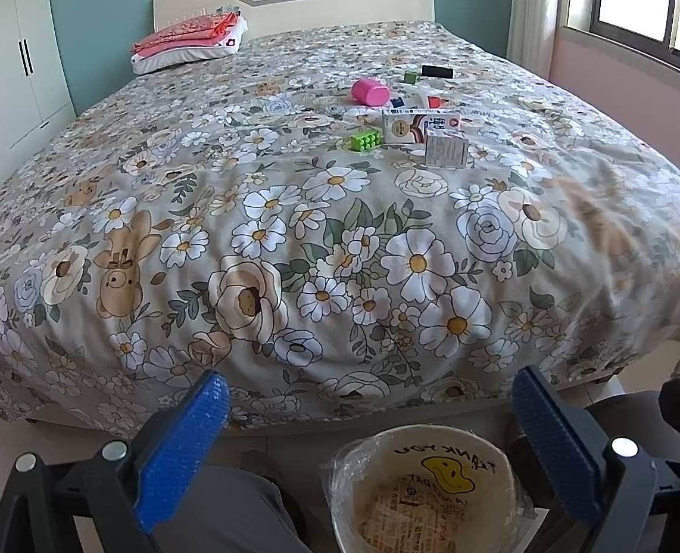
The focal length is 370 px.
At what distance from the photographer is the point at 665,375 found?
636 millimetres

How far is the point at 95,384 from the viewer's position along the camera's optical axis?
39.0 cm

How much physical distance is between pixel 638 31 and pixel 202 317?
2.117m

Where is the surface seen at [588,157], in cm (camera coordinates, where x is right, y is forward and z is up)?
(42.3, 49.7, 20.7)

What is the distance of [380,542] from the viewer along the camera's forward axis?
1.842 feet

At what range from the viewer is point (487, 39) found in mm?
1924

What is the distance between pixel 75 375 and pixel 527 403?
51.1 centimetres

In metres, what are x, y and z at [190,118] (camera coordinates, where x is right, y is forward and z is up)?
(-0.362, 0.759, 0.371)

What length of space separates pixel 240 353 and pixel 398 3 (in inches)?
89.65

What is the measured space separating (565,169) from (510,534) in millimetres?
520

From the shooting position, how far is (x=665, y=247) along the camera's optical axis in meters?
0.345

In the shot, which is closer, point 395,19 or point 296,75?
point 296,75

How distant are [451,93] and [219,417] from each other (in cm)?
83.1

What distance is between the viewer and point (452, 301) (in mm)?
359

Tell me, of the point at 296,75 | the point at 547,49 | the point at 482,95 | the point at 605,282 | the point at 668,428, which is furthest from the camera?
the point at 547,49

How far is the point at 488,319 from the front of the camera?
1.188ft

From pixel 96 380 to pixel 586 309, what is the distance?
2.040ft

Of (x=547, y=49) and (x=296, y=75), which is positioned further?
(x=547, y=49)

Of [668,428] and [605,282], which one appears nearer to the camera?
[668,428]

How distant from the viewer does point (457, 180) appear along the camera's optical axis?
1.399 feet

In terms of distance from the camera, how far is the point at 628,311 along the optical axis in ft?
1.184

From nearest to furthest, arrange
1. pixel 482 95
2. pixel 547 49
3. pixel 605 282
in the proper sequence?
pixel 605 282
pixel 482 95
pixel 547 49

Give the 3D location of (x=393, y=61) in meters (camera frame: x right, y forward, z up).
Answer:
(0.167, 1.074, 0.730)
